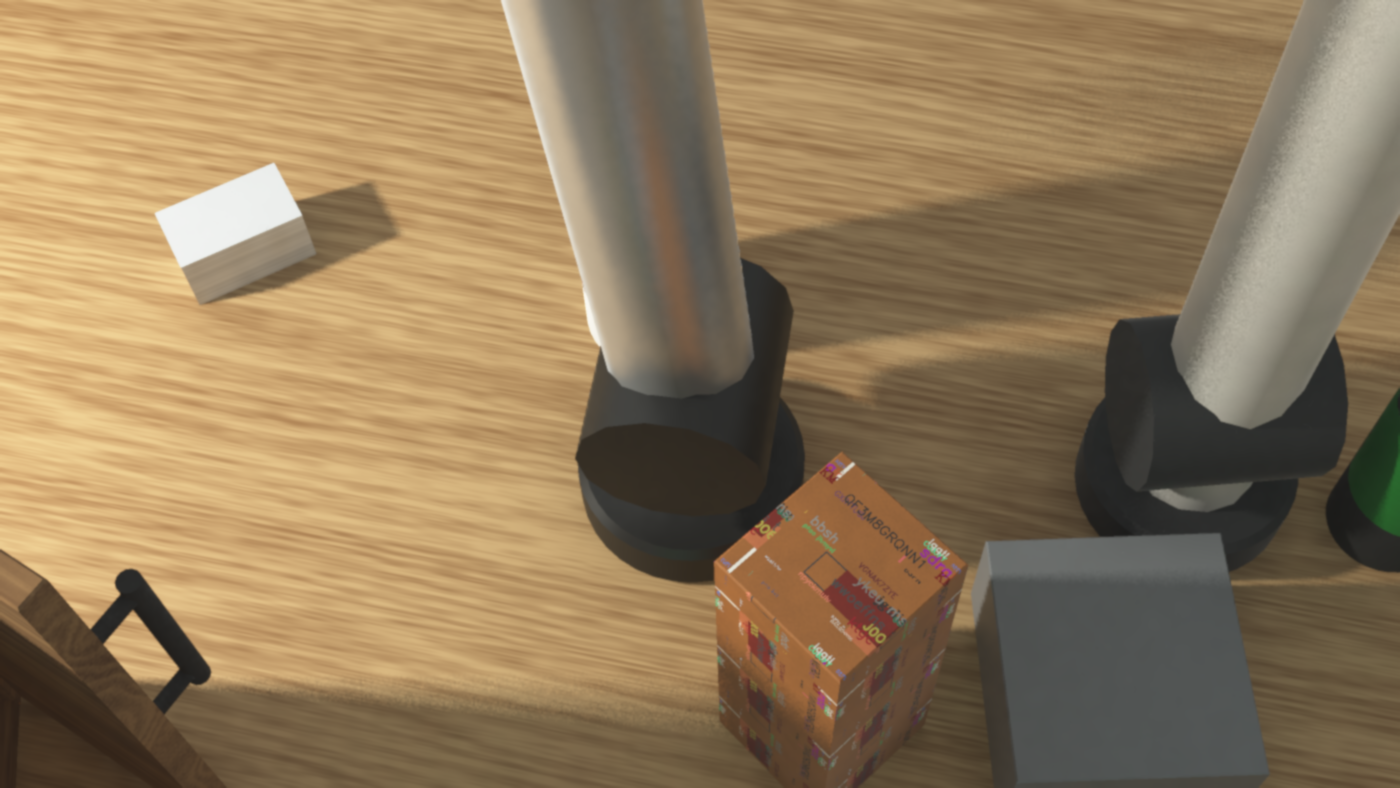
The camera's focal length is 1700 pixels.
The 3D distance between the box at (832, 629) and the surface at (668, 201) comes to 0.179 m.
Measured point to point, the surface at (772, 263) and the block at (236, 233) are 0.305 m apart.
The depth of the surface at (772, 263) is 0.988 m.
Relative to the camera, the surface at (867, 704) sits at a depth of 0.718 m.
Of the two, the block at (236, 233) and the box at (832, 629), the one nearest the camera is the box.
